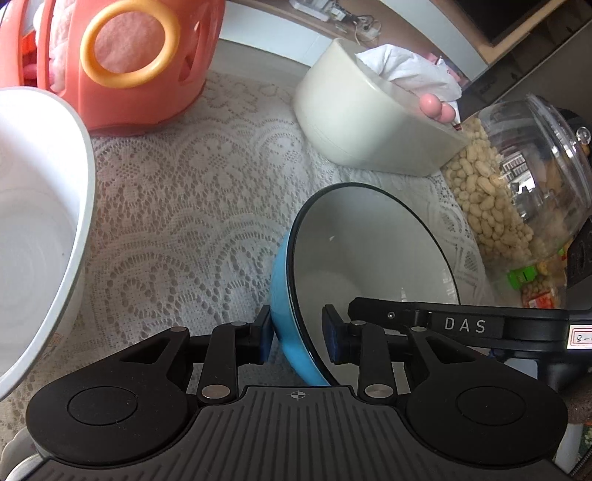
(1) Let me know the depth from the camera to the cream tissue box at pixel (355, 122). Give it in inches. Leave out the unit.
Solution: 9.2
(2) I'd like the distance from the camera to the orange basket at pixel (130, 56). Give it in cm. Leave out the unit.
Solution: 10.9
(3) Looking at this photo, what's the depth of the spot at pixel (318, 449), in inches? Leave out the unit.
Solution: 1.7
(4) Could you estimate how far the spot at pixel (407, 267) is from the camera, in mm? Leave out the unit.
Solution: 198
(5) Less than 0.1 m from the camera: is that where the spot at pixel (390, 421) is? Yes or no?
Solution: yes
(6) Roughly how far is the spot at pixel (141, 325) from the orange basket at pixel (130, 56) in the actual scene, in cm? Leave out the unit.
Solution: 15.6
